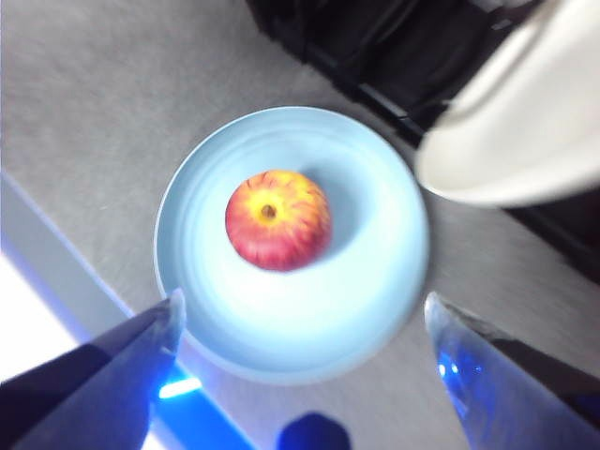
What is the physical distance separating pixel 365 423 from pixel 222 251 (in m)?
0.163

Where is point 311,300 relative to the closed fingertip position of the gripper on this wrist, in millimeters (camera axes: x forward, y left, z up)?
(179, -3, -31)

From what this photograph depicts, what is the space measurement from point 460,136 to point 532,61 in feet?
0.181

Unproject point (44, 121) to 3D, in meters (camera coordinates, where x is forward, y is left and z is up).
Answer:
(0.368, 0.228, 0.089)

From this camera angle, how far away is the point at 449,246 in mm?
310

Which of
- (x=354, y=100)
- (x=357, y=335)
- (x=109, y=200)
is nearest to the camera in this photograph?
(x=357, y=335)

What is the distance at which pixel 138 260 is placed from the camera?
0.341 meters

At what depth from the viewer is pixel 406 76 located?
12.63 inches

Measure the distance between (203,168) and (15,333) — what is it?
0.209m

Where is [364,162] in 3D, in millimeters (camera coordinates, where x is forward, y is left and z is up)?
(316, -43, 46)

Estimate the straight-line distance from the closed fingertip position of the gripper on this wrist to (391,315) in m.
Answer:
0.172

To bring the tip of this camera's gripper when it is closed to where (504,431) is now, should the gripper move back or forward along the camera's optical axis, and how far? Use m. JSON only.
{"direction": "back", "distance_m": 0.055}

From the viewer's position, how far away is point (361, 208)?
0.317 meters

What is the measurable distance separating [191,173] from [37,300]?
0.169 metres

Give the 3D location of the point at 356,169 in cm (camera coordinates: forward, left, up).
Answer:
(31.9, -3.7, 4.1)

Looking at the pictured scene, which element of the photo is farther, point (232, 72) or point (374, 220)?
point (232, 72)

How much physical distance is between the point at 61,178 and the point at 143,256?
0.102 metres

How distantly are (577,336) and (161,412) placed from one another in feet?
0.967

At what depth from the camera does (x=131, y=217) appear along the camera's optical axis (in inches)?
13.64

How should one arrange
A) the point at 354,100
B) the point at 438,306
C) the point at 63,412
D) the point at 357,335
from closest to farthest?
the point at 63,412
the point at 438,306
the point at 357,335
the point at 354,100

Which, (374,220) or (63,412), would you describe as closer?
(63,412)

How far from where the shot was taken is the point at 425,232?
0.294 meters

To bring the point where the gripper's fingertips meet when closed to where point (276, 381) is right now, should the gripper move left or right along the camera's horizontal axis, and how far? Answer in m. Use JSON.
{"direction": "left", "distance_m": 0.021}

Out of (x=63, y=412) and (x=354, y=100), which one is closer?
(x=63, y=412)

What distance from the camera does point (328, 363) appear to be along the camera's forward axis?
0.958ft

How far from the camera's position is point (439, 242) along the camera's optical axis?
1.021ft

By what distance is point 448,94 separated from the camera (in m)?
0.306
